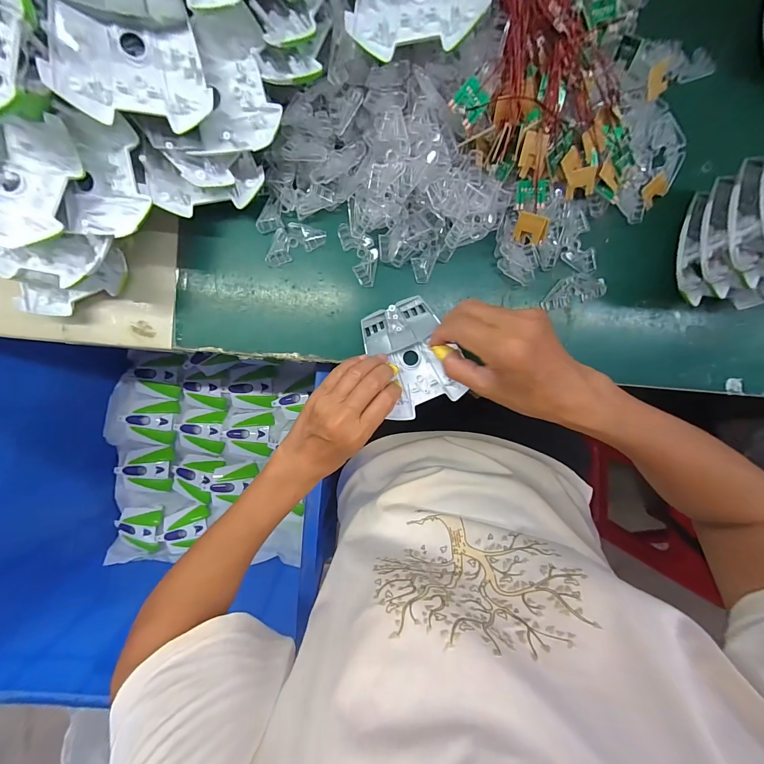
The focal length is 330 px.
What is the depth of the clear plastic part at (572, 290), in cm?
34.2
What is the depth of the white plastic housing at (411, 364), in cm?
33.5
